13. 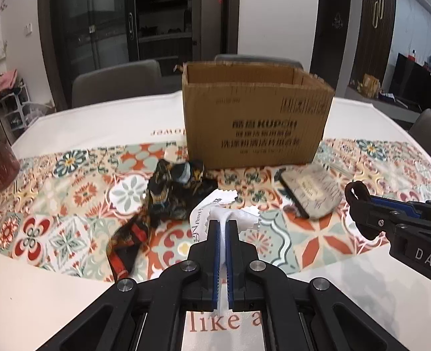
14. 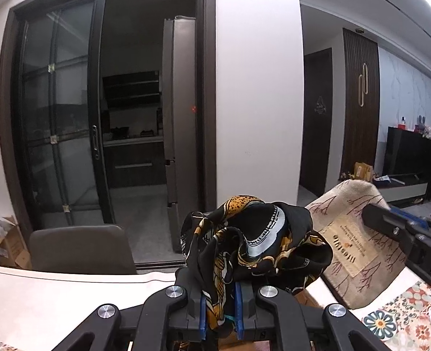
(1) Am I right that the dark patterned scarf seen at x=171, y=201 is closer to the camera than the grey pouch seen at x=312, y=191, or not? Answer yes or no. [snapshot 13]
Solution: Yes.
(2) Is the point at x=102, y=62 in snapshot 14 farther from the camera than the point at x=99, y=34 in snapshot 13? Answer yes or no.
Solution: Yes.
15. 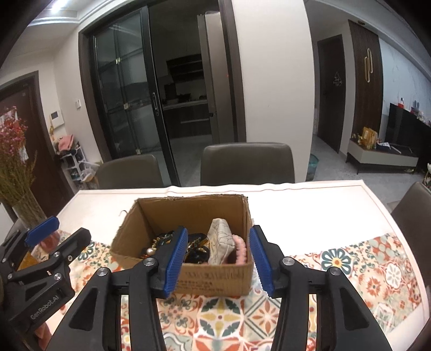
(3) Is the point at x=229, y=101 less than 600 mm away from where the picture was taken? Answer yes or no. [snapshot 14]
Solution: No.
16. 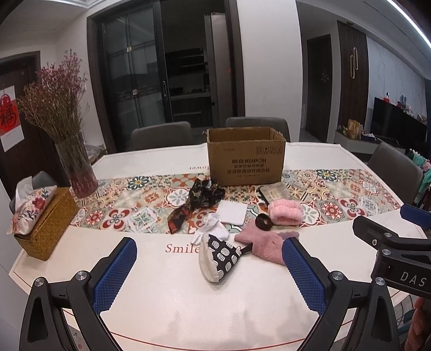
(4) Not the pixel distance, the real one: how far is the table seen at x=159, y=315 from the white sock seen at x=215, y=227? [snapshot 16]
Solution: 237 mm.
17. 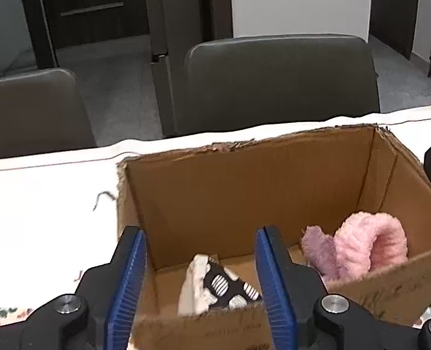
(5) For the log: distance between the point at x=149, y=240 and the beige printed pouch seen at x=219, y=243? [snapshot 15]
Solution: 201 mm.
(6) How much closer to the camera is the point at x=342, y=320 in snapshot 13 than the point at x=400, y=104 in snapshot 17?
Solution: 2029 mm.
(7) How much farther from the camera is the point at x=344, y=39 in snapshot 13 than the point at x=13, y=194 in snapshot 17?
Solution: 1478 mm.
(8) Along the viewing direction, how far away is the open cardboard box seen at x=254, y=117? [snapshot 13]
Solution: 284 mm.
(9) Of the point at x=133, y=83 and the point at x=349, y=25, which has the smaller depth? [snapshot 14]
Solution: The point at x=349, y=25.
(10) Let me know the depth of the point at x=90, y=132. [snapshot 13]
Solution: 469 mm.
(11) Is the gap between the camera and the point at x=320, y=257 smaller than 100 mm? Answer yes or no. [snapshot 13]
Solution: No.
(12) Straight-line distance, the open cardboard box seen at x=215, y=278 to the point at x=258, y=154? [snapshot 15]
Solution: 509 mm.
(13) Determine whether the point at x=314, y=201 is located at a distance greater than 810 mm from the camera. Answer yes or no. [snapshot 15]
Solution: No.
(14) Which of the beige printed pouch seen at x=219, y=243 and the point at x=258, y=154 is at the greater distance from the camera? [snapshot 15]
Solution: The point at x=258, y=154.
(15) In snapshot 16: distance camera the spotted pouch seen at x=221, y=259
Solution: 295 mm.
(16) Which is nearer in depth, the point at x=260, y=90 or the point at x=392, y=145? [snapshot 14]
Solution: The point at x=260, y=90.
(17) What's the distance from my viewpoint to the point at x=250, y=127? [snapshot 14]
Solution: 1342 mm.
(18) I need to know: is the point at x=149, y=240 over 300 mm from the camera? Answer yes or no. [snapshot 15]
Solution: Yes.
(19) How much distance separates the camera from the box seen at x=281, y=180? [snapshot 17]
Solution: 325 mm.
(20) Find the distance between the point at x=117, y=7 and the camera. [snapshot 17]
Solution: 2903 mm.
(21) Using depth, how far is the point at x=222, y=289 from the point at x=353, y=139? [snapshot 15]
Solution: 2621 mm.
